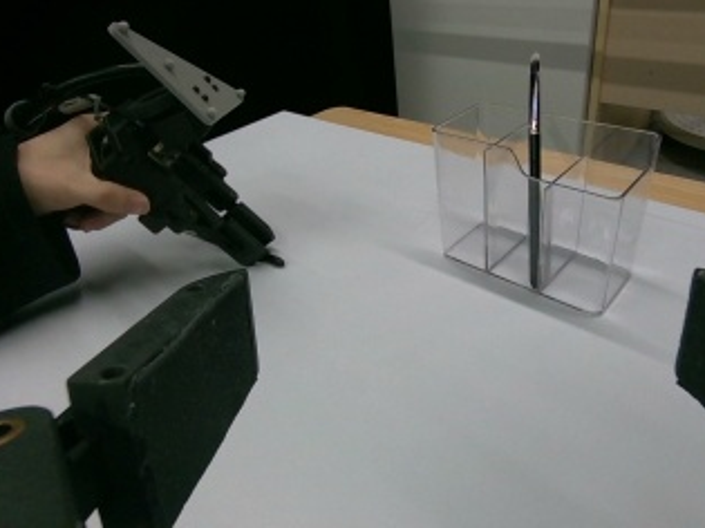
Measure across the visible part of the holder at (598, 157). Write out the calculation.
Actual span: about 11.4 cm
Opposite edges: (514, 280), (551, 114)
Span in pixels = sqrt((551 - 514)^2 + (280 - 114)^2) = 170 px
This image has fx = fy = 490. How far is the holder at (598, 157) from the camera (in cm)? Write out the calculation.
Depth = focal length * actual span / span in pixels = 490 * 11.4 / 170 = 32.9 cm
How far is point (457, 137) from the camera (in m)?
0.308
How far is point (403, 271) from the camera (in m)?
0.364
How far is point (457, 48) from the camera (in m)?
1.632
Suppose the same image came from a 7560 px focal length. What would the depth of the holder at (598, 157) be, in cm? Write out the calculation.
Depth = focal length * actual span / span in pixels = 7560 * 11.4 / 170 = 507.0 cm
